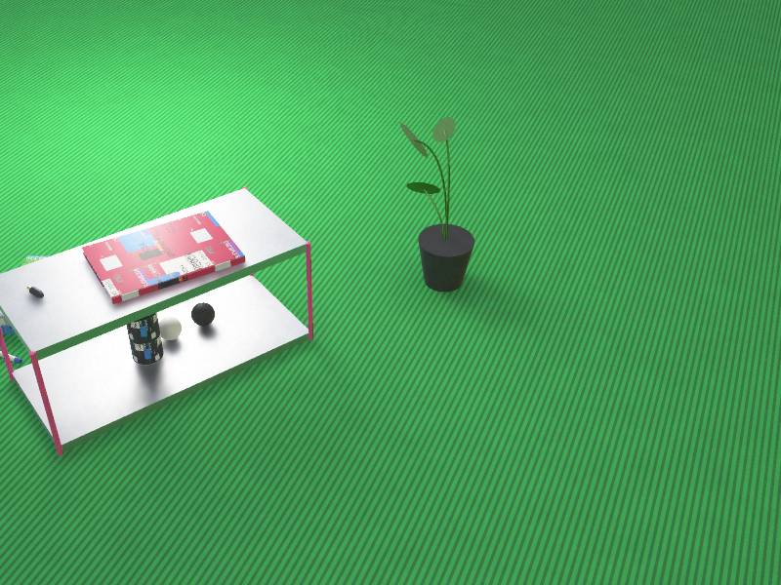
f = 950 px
* **the book at (161, 256) depth from viewpoint:** 1.53 m.
* **Euclidean the spot at pixel (632, 352)–the spot at pixel (543, 186):** 0.57 m.
* **3D distance between the ball at (170, 328) and the book at (161, 256):** 0.18 m.
* **the ball at (170, 328) depth:** 1.66 m.
* **viewer distance to the spot at pixel (632, 352):** 1.72 m.
* **the spot at pixel (543, 186) farther than the spot at pixel (458, 252) by:** 0.37 m.
